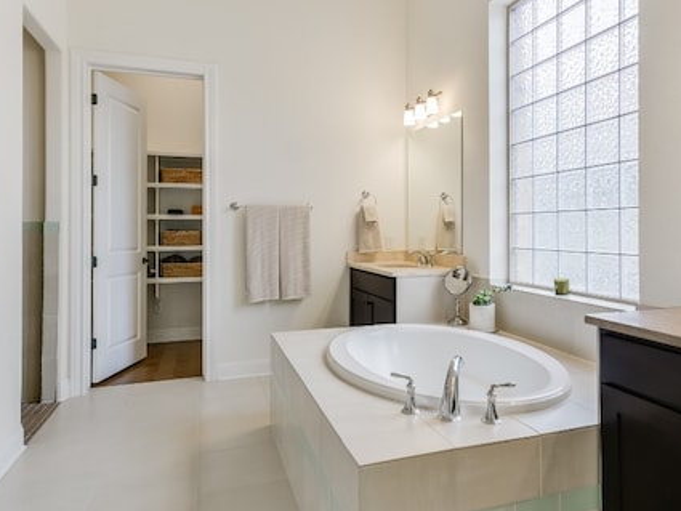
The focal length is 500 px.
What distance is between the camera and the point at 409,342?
8.93 ft

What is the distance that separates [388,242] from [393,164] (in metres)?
0.66

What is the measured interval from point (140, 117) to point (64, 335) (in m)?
1.76

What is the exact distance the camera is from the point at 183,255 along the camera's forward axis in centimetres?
506

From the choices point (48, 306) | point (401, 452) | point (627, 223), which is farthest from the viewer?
point (48, 306)

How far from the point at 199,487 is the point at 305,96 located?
2.78 m

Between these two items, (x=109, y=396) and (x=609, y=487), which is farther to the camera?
(x=109, y=396)

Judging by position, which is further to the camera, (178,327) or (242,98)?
(178,327)

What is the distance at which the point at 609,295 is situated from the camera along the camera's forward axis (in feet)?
7.34

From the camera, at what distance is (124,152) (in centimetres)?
393

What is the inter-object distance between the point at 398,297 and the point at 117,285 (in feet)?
7.07

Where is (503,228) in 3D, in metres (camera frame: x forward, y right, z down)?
(2.98, 1.01, -0.17)

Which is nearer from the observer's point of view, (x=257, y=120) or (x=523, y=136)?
(x=523, y=136)

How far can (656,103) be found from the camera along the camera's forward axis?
1790 mm

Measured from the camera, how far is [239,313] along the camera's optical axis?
12.7ft

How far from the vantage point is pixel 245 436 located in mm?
2764

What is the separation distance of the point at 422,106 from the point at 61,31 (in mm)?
2443

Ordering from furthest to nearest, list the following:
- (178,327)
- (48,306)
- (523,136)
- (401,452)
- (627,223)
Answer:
(178,327) → (48,306) → (523,136) → (627,223) → (401,452)

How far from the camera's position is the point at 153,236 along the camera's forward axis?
197 inches

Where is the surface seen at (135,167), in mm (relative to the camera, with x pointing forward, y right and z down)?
(4082, -1594, -704)

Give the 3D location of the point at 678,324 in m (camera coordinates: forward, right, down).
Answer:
(1.30, 0.93, 0.19)

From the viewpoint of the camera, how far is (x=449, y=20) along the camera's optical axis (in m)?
3.35

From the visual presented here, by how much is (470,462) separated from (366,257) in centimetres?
272
